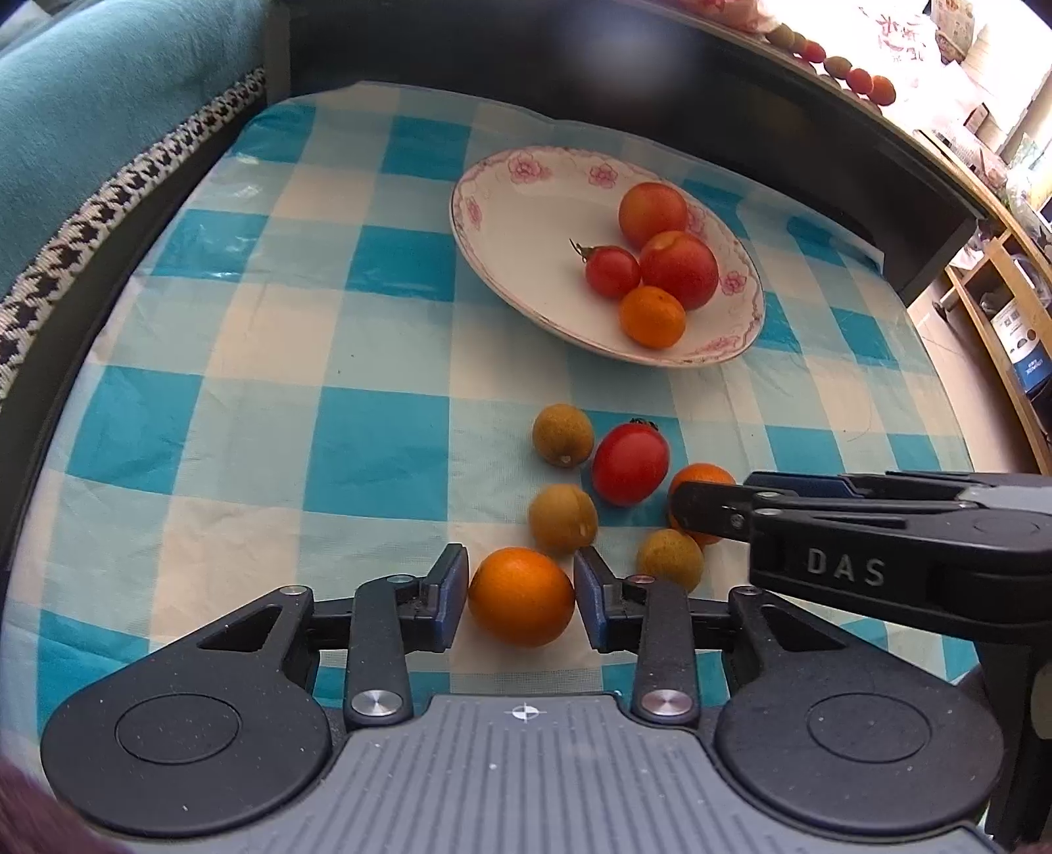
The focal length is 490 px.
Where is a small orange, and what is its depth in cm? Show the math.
Pixel: (651, 315)
Edges: (628, 293), (676, 341)
Size in pixels = sqrt((676 - 628)^2 + (341 - 293)^2) = 68 px
Physical size ≈ 3.4 cm
Distance = focal length * physical size / size in pixels = 490 * 3.4 / 68 = 24.5 cm
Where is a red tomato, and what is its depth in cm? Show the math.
Pixel: (630, 466)
Edges: (604, 437), (655, 488)
Size in pixels = sqrt((655 - 604)^2 + (488 - 437)^2) = 72 px
Physical size ≈ 3.0 cm
Distance = focal length * physical size / size in pixels = 490 * 3.0 / 72 = 20.4 cm
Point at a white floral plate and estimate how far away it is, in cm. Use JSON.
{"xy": [520, 205], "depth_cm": 27.4}
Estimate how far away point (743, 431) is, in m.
0.244
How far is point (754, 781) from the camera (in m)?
0.042
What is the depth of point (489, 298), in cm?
24.7
